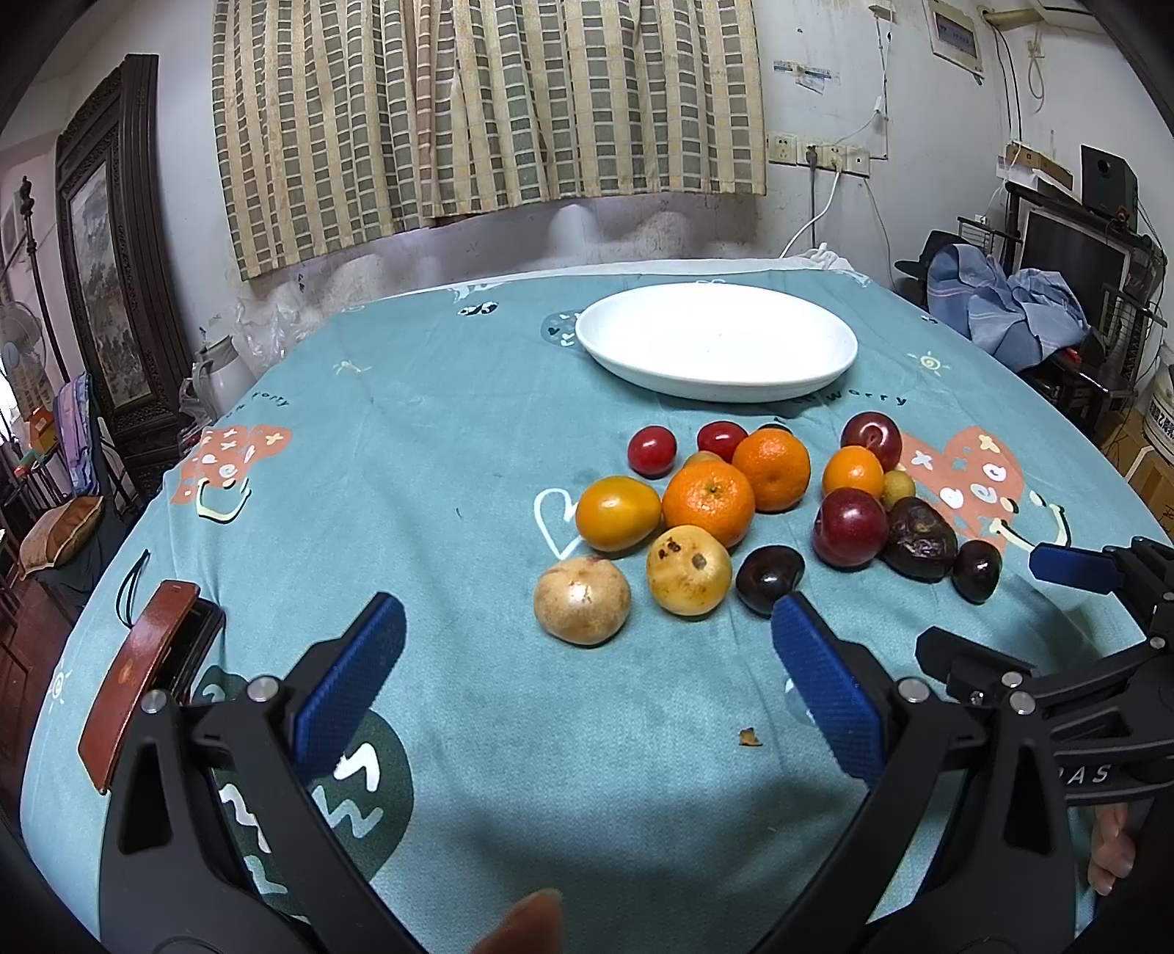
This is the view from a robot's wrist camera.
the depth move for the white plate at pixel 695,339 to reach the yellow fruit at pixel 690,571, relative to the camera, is closer
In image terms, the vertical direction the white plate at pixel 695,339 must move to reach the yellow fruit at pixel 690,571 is down.
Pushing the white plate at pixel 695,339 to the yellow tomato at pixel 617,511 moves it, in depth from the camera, closer
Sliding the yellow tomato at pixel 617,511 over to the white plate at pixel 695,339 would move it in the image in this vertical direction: up.
